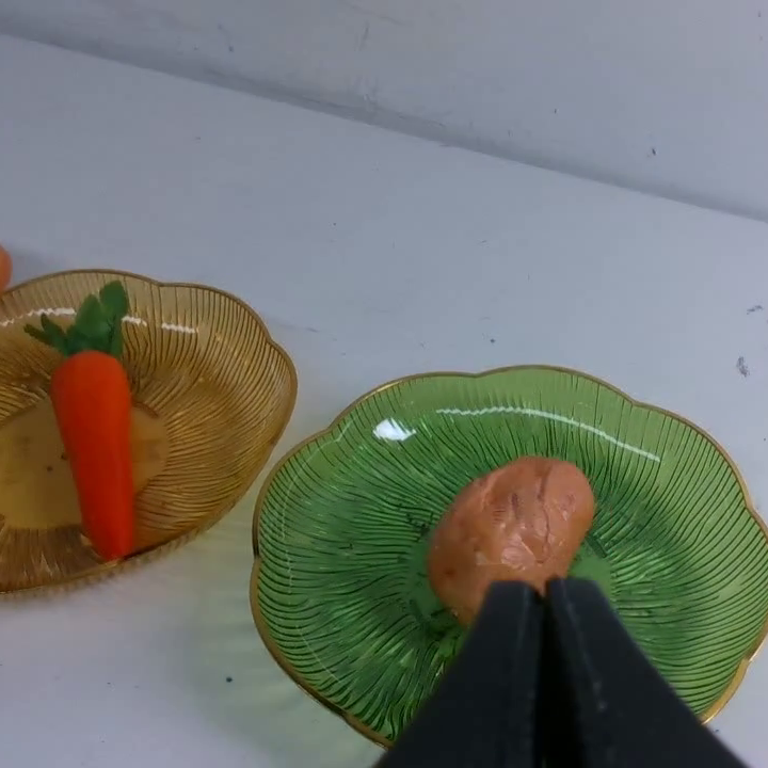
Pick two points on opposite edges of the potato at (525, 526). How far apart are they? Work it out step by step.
True span ≈ 8.6 cm
Endpoints: (429, 575), (592, 493)
Span in the image = √((592 - 429)² + (575 - 493)²) = 182 px
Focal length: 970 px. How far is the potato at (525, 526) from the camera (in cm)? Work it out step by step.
Distance = focal length × true span / span in the image = 970 × 8.6 / 182 = 45.8 cm
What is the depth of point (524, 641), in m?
0.097
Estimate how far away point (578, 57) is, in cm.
77.9
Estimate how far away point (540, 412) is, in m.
0.547
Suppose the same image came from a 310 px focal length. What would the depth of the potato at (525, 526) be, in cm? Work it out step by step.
Distance = focal length × true span / span in the image = 310 × 8.6 / 182 = 14.6 cm
